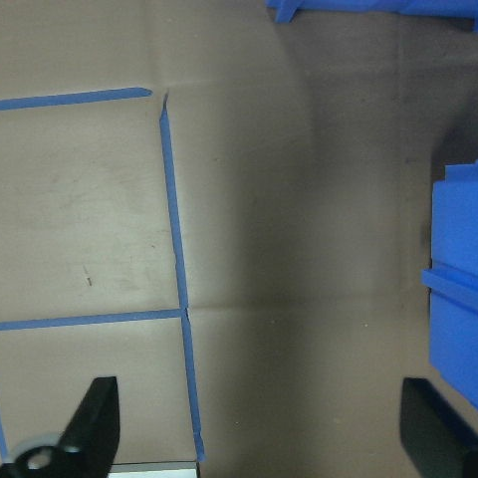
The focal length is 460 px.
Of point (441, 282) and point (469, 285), point (441, 282) is lower.
